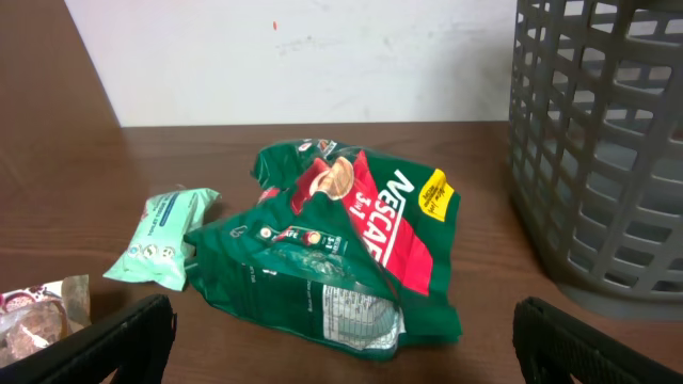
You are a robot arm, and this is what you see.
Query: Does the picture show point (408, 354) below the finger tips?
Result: yes
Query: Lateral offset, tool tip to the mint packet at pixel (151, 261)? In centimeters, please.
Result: left: 18.2
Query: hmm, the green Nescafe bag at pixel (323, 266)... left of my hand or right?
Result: left
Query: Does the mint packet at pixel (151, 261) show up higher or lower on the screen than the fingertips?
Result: higher
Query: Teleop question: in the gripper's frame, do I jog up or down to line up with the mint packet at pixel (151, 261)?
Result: down
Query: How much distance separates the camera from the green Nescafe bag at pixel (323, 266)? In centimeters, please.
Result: 23.3
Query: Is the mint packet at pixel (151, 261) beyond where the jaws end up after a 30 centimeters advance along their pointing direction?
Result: no
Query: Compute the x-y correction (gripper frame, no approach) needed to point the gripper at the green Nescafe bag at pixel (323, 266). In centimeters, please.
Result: left: 1.3; down: 7.5
